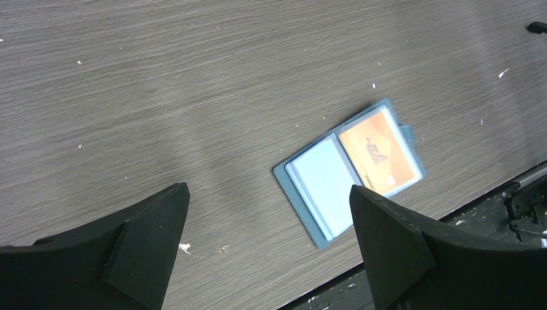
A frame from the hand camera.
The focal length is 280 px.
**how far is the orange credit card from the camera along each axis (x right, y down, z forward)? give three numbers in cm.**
(11.7, 0.1, 30.8)

